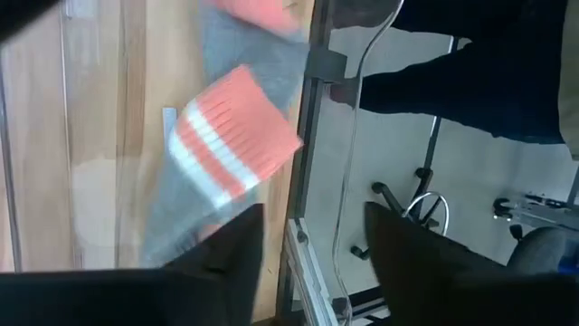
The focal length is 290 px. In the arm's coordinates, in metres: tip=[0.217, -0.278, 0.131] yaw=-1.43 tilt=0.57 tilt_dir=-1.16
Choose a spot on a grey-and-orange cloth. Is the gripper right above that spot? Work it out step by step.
Grey-and-orange cloth: pixel (222, 159)
Going straight down, the gripper lands at: (210, 160)
Error right in the picture: about 0.009 m
Error up in the picture: about 0.000 m
Picture right, in the arm's axes = (cos(yaw), sin(yaw)) = (cos(-1.43), sin(-1.43)) = (0.140, -0.990)
Picture up, in the arm's axes = (-sin(yaw), cos(yaw)) = (0.990, 0.140)
Move = error right * picture right + error up * picture up = 0.009 * (0.140, -0.990) + 0.000 * (0.990, 0.140) = (0.001, -0.009) m
Goal = tip + move = (0.217, -0.278) + (0.001, -0.009) = (0.218, -0.287) m
Length of the move = sqrt(0.001^2 + (-0.009)^2) = 0.009 m
Lined up (within 0.02 m)? 0.009 < 0.02, so yes
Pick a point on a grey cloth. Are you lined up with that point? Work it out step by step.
Grey cloth: pixel (240, 44)
Going straight down, the gripper lands at: (210, 160)
Error right in the picture: about 0.030 m
Error up in the picture: about 0.087 m
Picture right, in the arm's axes = (cos(yaw), sin(yaw)) = (cos(-1.43), sin(-1.43)) = (0.140, -0.990)
Picture up, in the arm's axes = (-sin(yaw), cos(yaw)) = (0.990, 0.140)
Move = error right * picture right + error up * picture up = 0.030 * (0.140, -0.990) + 0.087 * (0.990, 0.140) = (0.090, -0.018) m
Goal = tip + move = (0.217, -0.278) + (0.090, -0.018) = (0.307, -0.296) m
Length of the move = sqrt(0.090^2 + (-0.018)^2) = 0.092 m
Lined up (within 0.02 m)? 0.092 >= 0.02, so no
